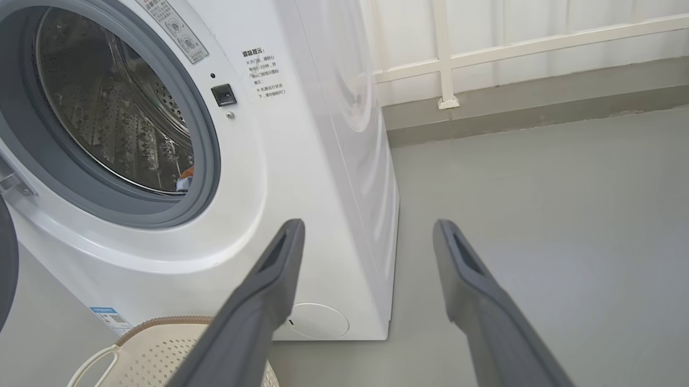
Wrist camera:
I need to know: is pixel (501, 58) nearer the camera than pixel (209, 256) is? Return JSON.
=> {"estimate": false}
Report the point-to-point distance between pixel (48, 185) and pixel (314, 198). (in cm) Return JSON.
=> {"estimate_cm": 40.8}
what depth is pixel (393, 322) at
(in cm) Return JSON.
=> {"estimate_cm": 58.9}
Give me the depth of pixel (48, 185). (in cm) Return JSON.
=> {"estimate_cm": 48.1}
